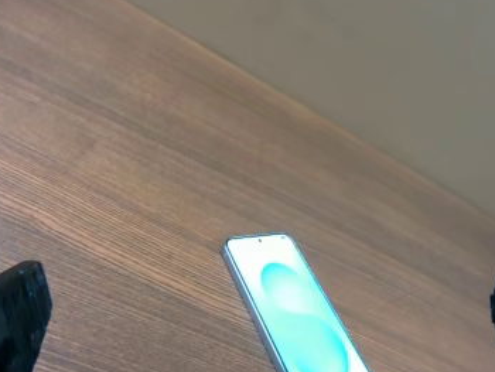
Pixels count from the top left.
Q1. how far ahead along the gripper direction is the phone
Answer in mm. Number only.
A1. 149

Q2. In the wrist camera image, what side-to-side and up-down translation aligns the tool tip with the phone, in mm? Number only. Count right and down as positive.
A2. 20, 198

